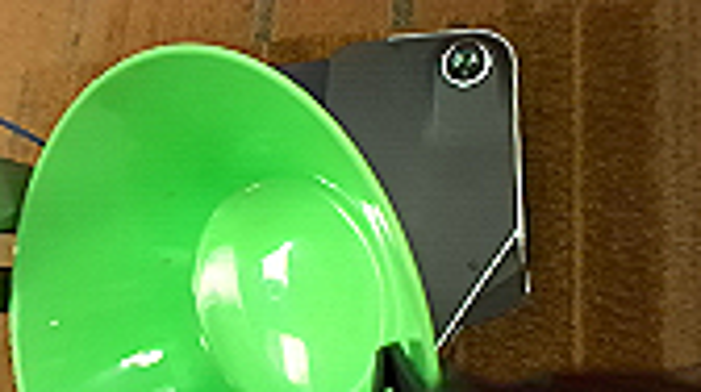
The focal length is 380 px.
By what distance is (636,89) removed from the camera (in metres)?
0.617

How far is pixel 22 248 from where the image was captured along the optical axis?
7.00 inches

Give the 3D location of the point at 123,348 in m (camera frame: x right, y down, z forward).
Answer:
(-0.108, 0.073, 0.179)

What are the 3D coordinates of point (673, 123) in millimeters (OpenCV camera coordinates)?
(514, -116, 596)

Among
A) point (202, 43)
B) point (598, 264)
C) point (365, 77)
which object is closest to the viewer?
point (365, 77)

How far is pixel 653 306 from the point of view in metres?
0.578

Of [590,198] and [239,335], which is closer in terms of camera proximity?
[239,335]

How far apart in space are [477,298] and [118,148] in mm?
379

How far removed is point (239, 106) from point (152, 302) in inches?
4.27

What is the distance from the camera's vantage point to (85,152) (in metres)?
0.171

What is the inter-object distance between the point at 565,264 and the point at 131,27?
1.142 meters

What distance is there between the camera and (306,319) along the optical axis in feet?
0.556

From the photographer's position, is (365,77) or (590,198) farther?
(590,198)

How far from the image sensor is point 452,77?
17.92 inches

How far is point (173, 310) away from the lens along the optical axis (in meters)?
0.189

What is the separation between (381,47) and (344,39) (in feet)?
1.070

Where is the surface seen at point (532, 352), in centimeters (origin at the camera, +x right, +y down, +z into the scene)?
(30.0, 25.8, 62.0)

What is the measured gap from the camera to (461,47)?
1.488ft

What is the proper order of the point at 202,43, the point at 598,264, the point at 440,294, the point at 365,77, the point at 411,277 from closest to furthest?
the point at 411,277 → the point at 440,294 → the point at 365,77 → the point at 598,264 → the point at 202,43

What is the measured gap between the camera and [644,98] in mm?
612

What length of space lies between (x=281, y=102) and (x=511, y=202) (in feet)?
1.128

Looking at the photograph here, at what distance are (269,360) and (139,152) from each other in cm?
11.4

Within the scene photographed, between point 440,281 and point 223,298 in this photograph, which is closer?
point 223,298
